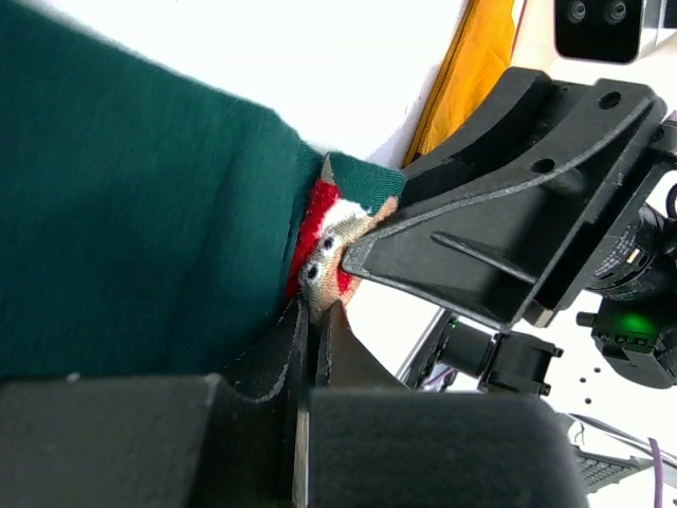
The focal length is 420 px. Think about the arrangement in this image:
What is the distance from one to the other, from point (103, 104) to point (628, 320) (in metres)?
0.281

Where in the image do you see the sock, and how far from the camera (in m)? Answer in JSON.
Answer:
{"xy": [138, 233], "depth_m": 0.094}

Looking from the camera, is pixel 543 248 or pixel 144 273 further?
pixel 543 248

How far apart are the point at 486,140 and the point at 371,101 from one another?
2.00 inches

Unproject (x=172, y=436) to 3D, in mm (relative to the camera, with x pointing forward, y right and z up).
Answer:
(31, -13, -14)

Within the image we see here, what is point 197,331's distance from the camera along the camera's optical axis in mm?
116

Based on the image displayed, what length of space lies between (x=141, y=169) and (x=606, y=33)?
19.7 cm

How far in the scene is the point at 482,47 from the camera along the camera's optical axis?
0.840 feet

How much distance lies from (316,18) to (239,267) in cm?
7.7

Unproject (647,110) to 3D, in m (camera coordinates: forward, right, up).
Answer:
(0.140, 0.106, 0.050)

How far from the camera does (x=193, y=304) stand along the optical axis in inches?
4.44

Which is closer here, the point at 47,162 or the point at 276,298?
the point at 47,162

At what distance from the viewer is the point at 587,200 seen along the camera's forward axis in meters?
0.149

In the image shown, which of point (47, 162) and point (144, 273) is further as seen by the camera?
point (144, 273)

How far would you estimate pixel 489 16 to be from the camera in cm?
24.6

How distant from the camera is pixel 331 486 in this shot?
0.096 feet

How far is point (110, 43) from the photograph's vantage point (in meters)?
0.075

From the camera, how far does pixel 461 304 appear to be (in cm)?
16.4
